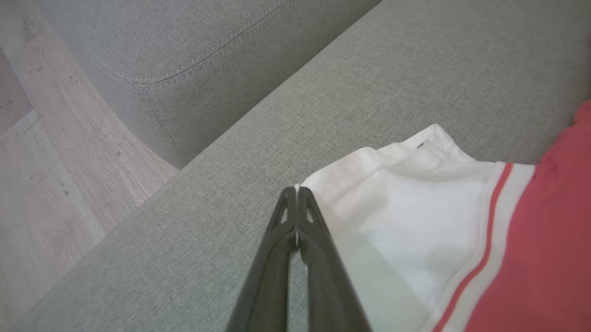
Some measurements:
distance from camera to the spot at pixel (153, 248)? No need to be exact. 15 centimetres
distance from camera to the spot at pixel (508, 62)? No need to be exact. 17 centimetres
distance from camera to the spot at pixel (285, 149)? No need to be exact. 16 centimetres
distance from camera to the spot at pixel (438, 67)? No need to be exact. 17 centimetres
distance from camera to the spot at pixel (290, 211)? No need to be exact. 9 centimetres
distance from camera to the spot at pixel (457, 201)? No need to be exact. 13 centimetres
